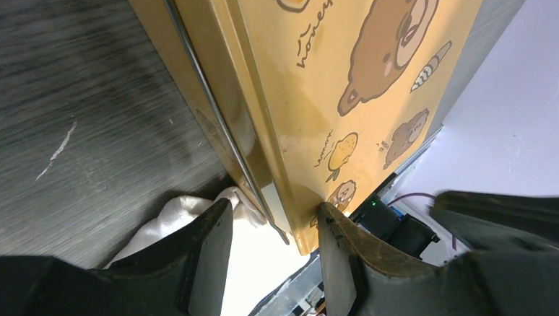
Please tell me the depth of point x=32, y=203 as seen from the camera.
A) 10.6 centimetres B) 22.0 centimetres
A
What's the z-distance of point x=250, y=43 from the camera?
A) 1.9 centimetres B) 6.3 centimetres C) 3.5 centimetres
B
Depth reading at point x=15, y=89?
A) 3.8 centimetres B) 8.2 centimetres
B
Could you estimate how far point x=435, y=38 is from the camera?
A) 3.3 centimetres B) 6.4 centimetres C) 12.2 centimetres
C
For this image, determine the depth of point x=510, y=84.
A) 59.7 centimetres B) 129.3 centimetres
A
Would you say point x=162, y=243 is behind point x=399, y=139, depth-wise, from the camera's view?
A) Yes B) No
B
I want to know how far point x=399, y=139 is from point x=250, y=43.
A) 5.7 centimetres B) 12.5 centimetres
B
